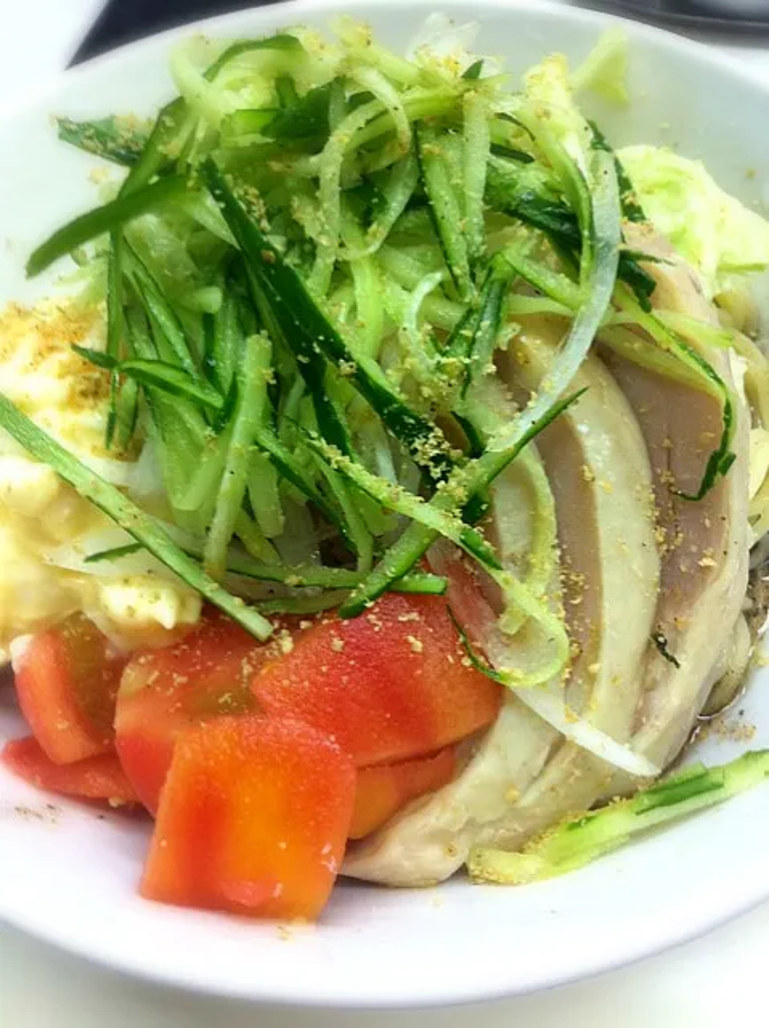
Before I go further, how long is the julienned green cucumber strip @ [289, 572]?
=> 6.0 centimeters
Give your best guess for how wide the tomato slice @ [382, 680] is.
=> 2.8 centimeters
the julienned green cucumber strip @ [289, 572], width
=> 0.3 centimeters
